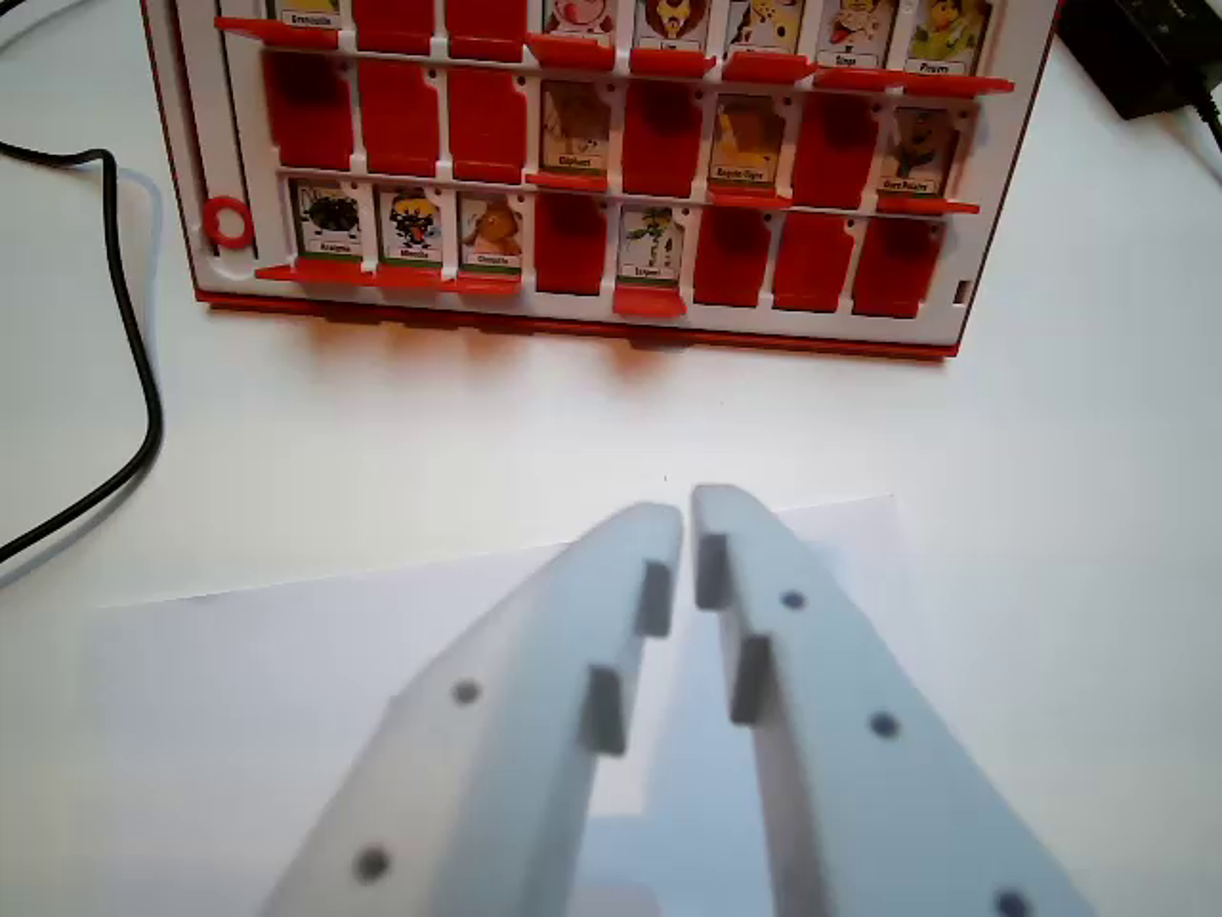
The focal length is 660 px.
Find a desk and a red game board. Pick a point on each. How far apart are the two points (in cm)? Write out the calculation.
Desk: pixel (478, 447), depth ≈ 26.0 cm
Red game board: pixel (592, 318), depth ≈ 27.0 cm
Gap across the image ≈ 6.9 cm
Depth gap = 27.0 − 26.0 = 1.0 cm
Straight-line distance = √(gap across the image² + depth gap²) = √(6.9² + 1.0²) = 7.0 cm
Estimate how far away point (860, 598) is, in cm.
24.3
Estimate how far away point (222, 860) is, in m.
0.20
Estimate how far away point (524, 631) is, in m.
0.07
